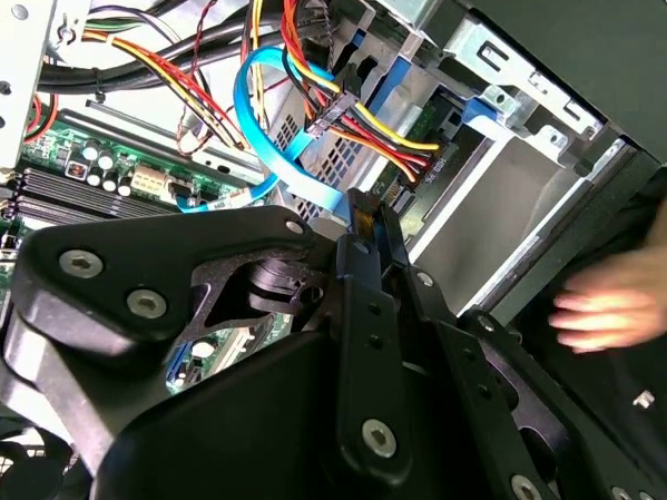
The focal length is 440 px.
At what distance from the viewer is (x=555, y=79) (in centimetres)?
15.2

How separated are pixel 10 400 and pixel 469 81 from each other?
0.163m

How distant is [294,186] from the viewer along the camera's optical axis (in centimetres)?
15.1

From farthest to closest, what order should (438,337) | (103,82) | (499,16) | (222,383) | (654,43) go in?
(103,82)
(654,43)
(499,16)
(438,337)
(222,383)

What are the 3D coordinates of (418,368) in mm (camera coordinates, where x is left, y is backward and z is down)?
(-18, -96, 26)

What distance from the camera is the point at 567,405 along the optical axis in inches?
3.96

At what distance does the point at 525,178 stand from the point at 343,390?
19.9 centimetres

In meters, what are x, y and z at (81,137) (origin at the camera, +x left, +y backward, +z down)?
(0.152, -0.264, -0.068)

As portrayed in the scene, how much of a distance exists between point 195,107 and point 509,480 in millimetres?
198

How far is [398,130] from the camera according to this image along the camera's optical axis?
0.173 m

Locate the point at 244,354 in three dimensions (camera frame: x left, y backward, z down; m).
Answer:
(0.083, -0.409, 0.098)

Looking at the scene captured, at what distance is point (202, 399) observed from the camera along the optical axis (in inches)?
2.58

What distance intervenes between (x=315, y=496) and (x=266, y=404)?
0.016 meters

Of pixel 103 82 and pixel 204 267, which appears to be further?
pixel 103 82

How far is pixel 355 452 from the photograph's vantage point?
0.199 feet

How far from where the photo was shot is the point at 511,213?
0.767 ft

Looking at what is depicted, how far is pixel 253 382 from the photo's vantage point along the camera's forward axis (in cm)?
7.2

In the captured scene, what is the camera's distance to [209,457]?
0.058m

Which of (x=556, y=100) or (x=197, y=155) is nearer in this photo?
(x=556, y=100)

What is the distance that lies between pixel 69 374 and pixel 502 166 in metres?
0.238

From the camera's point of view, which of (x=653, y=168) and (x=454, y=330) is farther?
(x=653, y=168)

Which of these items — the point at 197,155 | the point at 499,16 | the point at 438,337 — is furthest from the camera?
the point at 197,155
